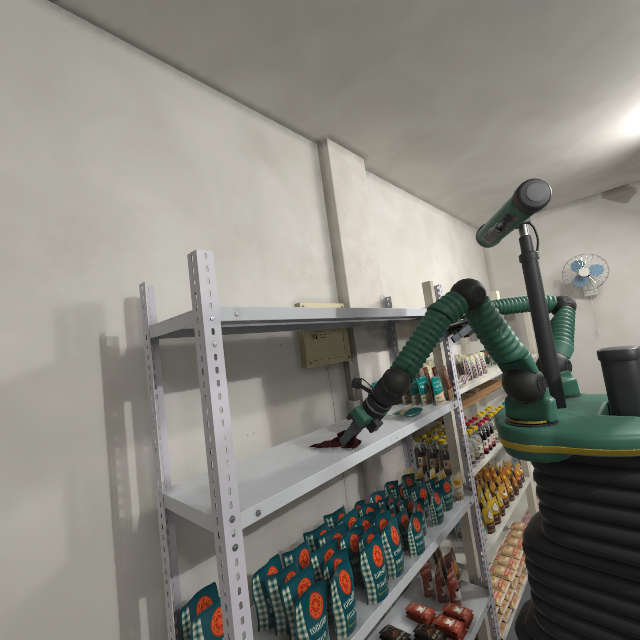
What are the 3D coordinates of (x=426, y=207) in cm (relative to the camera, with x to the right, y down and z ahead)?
(80.0, -84.5, 252.3)

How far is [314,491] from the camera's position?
4.210ft

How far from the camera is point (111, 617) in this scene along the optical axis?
0.776 meters

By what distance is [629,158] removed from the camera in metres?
2.243

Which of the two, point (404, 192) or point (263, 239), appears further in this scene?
point (404, 192)

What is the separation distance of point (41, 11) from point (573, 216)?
3580 millimetres

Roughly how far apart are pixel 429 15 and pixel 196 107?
0.814 metres

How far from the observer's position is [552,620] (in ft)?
3.225

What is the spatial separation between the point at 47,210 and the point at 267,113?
942 millimetres

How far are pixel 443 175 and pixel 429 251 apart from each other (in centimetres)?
51.7

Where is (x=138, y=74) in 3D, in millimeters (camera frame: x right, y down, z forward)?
(-558, -754, 1031)

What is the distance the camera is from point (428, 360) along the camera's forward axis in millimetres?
2072

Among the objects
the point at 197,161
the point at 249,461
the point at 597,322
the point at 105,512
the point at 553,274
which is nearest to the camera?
the point at 105,512

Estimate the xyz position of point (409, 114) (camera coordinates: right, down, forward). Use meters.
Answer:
(0.404, -0.928, 1.516)

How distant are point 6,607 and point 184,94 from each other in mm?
1423

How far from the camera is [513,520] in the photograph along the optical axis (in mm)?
2500

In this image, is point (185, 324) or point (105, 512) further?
point (105, 512)

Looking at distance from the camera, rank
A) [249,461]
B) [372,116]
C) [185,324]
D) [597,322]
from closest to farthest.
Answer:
[185,324], [249,461], [372,116], [597,322]

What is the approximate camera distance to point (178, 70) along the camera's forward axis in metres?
1.137

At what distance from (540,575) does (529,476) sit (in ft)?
4.980

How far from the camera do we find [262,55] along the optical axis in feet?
3.688

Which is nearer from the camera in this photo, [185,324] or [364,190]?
[185,324]

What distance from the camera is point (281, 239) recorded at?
4.481ft
